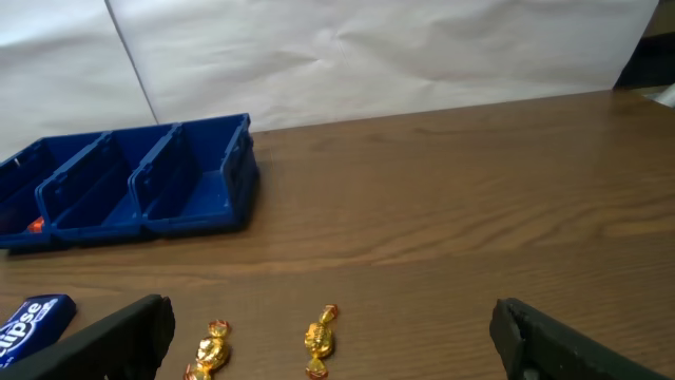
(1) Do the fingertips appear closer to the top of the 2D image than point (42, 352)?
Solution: Yes.
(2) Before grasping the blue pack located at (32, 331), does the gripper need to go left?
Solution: Yes.
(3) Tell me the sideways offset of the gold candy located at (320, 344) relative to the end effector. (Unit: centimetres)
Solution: Left 1.4 cm.
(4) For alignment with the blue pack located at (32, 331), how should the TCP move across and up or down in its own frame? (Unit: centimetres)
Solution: Left 24.3 cm and down 15.2 cm.
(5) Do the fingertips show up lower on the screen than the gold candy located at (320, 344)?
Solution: No.
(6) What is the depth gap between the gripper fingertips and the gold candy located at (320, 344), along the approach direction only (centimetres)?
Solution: Approximately 9.8 cm.
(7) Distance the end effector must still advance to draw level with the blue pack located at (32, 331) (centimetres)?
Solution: Approximately 11.0 cm.
